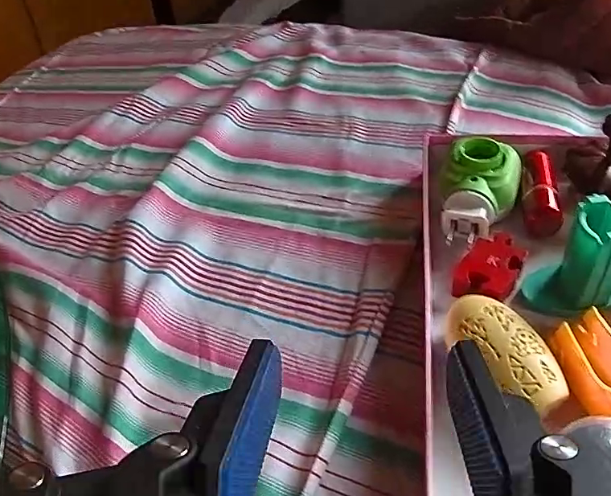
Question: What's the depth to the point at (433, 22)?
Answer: Estimated at 97cm.

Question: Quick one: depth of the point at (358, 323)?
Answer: About 26cm.

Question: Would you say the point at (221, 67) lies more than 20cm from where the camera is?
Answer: yes

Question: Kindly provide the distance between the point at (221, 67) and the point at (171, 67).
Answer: Looks like 8cm.

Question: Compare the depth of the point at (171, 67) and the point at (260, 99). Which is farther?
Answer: That's the point at (171, 67).

